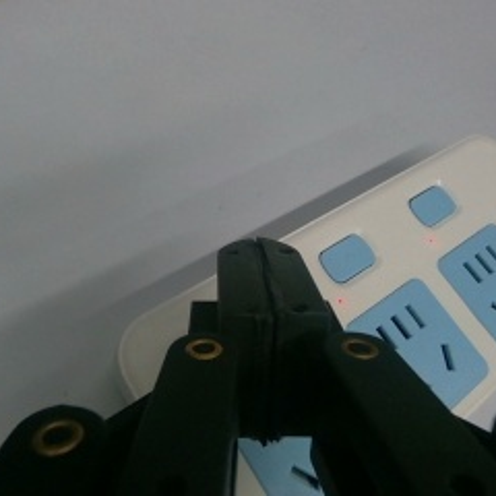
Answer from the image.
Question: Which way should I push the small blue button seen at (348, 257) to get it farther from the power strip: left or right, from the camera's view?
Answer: left

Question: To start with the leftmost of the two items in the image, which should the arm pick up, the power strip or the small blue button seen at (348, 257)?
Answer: the small blue button

